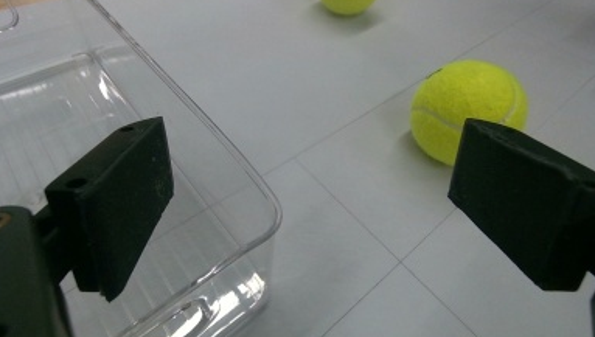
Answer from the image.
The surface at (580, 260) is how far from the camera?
69mm
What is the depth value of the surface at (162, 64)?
272mm
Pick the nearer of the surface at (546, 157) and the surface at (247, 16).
The surface at (546, 157)
